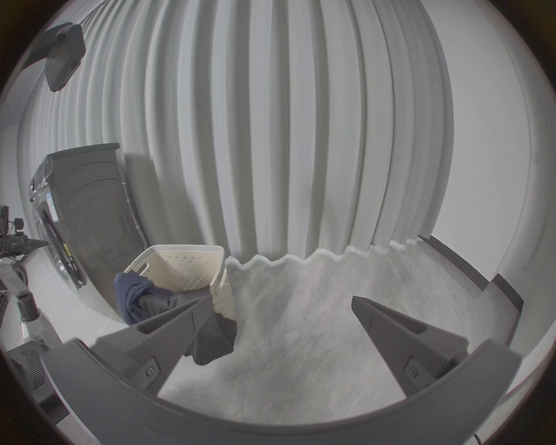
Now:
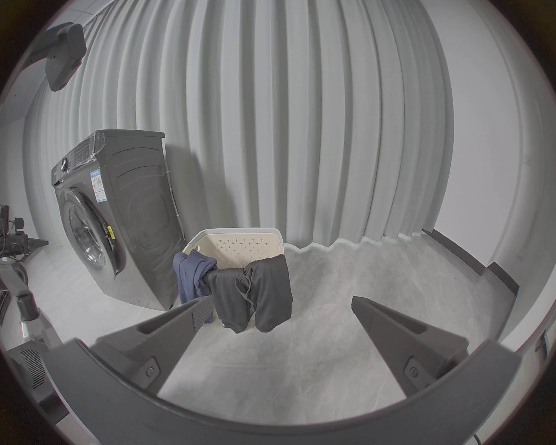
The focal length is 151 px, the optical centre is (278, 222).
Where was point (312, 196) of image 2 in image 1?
[281, 203]
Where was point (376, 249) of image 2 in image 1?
[362, 261]
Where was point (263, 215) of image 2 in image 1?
[227, 225]
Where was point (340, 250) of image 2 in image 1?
[319, 263]
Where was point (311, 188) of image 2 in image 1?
[279, 194]
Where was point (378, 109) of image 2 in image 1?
[359, 96]
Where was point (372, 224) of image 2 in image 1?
[358, 233]
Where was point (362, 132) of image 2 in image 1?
[340, 125]
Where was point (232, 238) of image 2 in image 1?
[180, 255]
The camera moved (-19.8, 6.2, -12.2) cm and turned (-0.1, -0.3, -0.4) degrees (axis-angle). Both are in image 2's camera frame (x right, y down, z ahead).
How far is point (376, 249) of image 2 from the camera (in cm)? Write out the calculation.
Same point in image 1: (362, 261)
Lens distortion: too large to triangulate
Estimated depth ~ 107.3 cm
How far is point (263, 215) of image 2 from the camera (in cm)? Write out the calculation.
Same point in image 1: (227, 225)
Lens distortion: small
Without the rotation = (227, 225) rotated by (0.1, 0.3, 0.4) degrees = (228, 224)
Shift in x = 228 - 263 = -35 px
Pixels from centre = 228 - 278 = -50 px
Depth = (focal length * move right - pixels from centre * move ahead) / shift = (151 * (-19.8) - (-50) * (-12.2)) / (-35) = (-2989.8 - 610) / (-35) = -3599.8 / (-35) = 102.9 cm
